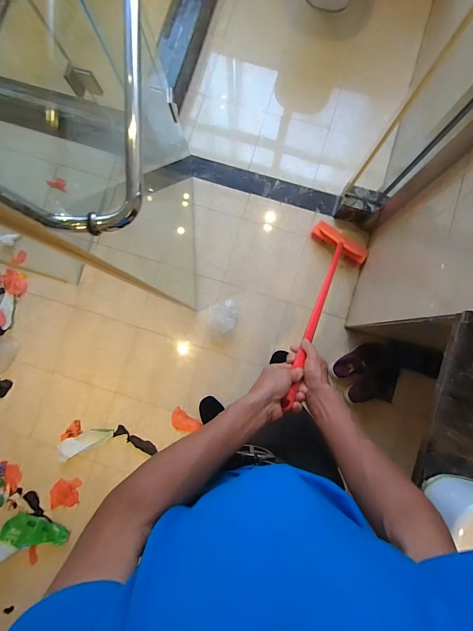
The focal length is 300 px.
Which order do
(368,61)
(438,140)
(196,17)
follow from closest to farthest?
1. (438,140)
2. (196,17)
3. (368,61)

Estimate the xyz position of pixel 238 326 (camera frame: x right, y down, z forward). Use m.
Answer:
(0.007, 0.047, 1.281)

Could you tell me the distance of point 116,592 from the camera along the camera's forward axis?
227 millimetres

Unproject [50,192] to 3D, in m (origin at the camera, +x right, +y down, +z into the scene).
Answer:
(-0.807, -0.533, 1.286)

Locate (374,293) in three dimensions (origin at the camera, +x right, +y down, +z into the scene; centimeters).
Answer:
(51.8, -8.3, 111.6)

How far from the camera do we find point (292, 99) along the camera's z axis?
5.092 ft

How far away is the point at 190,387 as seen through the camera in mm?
1238

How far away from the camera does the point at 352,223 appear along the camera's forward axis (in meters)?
1.25

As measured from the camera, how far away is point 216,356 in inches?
48.94

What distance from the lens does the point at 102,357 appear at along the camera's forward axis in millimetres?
1282

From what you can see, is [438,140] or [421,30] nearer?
[438,140]

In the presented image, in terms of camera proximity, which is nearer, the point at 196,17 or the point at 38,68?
the point at 196,17

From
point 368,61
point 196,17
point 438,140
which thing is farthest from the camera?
point 368,61

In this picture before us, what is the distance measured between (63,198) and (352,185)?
1.22 m

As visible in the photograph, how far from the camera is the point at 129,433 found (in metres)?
1.22

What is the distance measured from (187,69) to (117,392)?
1370 millimetres

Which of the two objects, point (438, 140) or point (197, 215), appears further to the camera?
point (197, 215)

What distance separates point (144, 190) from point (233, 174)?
385 mm

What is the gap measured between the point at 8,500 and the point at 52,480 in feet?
0.52

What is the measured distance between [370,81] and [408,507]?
1.68 meters

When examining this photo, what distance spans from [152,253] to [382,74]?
1.30 meters

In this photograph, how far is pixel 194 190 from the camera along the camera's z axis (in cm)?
127.6

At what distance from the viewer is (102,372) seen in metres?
1.27
